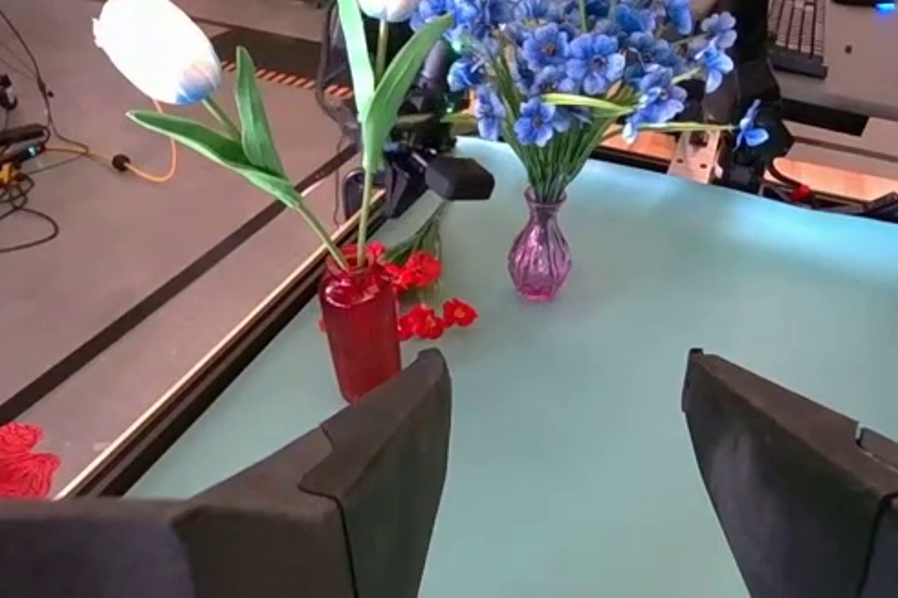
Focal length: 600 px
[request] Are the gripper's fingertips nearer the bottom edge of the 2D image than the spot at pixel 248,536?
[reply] no
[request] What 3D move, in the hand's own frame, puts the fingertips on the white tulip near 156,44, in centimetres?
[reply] left 15.5, up 6.1, forward 15.5
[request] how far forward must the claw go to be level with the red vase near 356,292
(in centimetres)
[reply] 28.7
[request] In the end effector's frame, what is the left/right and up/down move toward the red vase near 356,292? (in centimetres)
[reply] left 12.4, down 9.8
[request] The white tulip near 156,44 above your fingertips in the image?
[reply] yes
